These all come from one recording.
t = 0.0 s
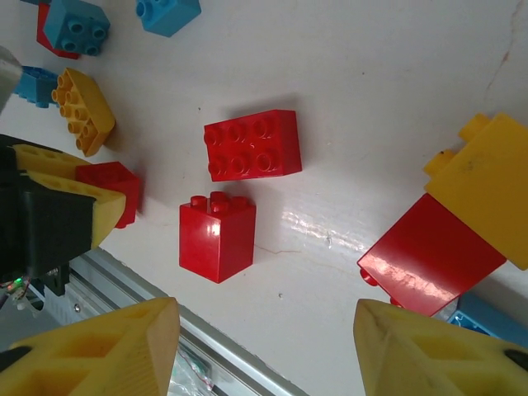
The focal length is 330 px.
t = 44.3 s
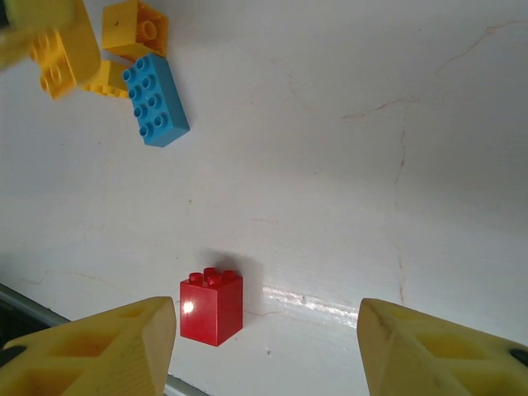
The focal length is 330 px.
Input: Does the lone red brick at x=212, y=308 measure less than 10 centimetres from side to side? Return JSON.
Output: {"answer": true}
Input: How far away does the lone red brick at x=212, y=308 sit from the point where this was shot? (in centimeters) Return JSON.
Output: {"answer_cm": 20.8}
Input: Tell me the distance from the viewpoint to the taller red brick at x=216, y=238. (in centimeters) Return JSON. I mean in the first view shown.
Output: {"answer_cm": 17.1}
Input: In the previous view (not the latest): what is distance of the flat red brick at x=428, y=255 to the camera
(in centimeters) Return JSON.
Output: {"answer_cm": 11.3}
